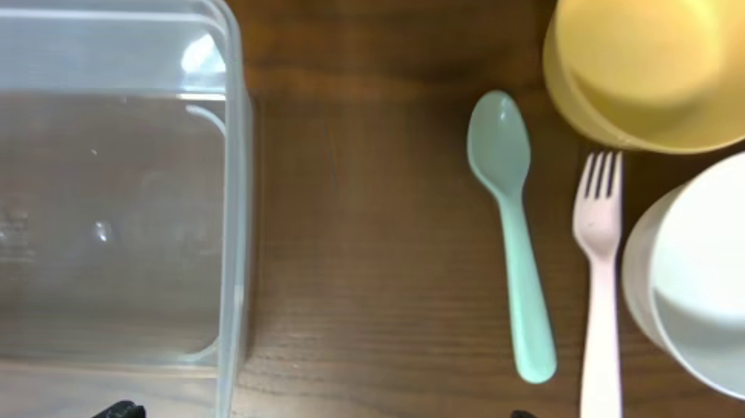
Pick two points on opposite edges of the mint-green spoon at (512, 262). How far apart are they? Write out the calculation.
Physical size ≈ 15.9 cm
Endpoints: (491, 93), (527, 381)
Apparent size = √((527 − 491)² + (381 − 93)²) = 290 px
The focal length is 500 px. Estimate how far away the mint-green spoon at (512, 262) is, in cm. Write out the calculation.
Distance = focal length × physical size / apparent size = 500 × 15.9 / 290 = 27.4 cm
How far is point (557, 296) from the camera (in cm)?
28.0
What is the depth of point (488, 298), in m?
0.282
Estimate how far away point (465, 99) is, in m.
0.279
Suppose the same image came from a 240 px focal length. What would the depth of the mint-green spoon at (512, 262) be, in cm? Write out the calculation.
Distance = focal length × physical size / apparent size = 240 × 15.9 / 290 = 13.2 cm
